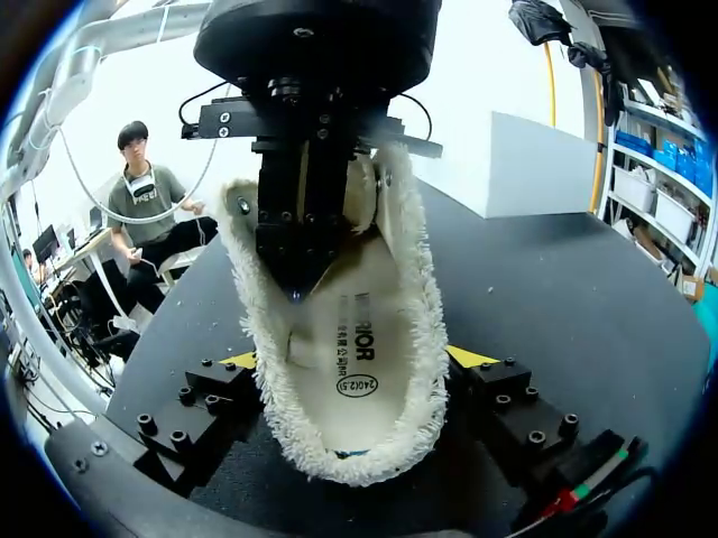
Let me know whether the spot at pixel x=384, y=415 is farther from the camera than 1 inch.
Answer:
yep
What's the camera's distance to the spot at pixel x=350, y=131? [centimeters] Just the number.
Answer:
9.3
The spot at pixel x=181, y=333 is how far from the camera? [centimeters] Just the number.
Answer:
14.8
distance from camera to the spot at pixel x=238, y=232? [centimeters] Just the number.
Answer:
10.4
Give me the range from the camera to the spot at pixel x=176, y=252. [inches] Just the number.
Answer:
42.8
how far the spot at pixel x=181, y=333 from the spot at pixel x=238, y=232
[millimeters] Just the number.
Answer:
122
